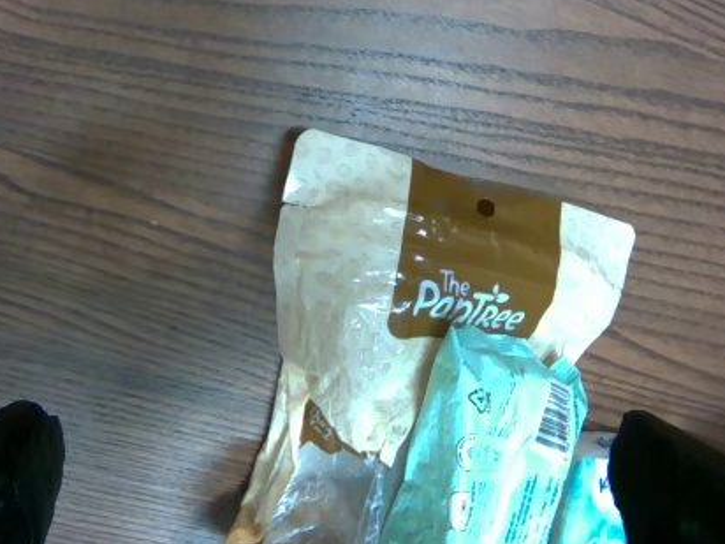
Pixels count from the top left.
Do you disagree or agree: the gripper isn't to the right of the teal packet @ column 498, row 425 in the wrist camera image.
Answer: Agree
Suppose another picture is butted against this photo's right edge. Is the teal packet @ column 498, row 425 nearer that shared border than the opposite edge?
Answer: Yes
